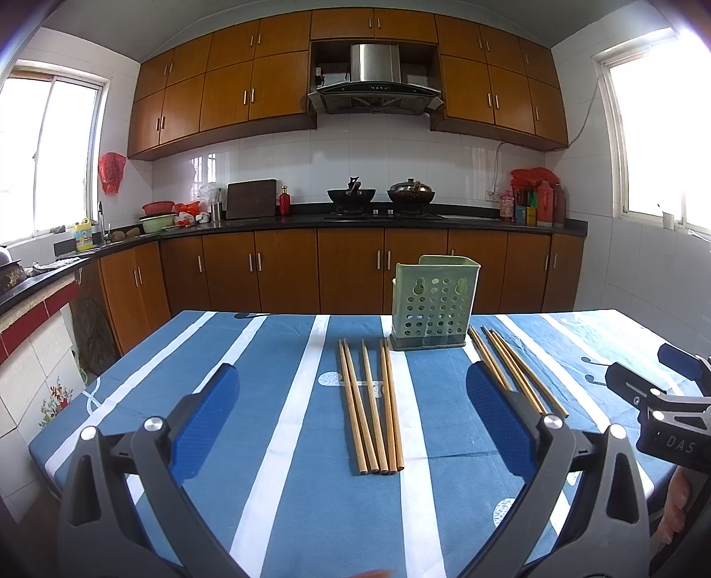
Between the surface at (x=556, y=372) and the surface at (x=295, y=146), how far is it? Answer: 211.1 cm
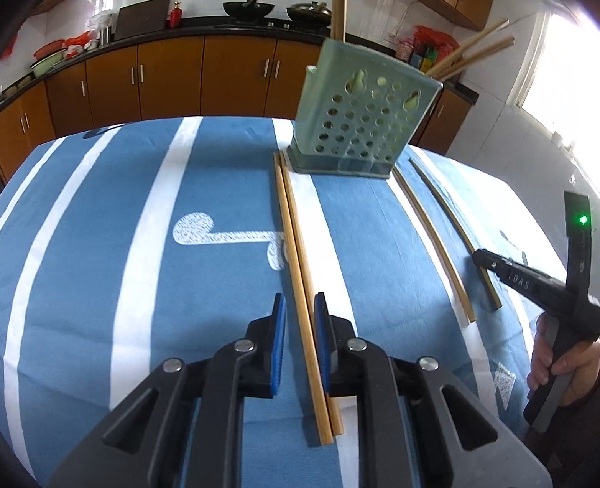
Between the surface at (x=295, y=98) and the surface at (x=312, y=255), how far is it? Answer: 130.3 cm
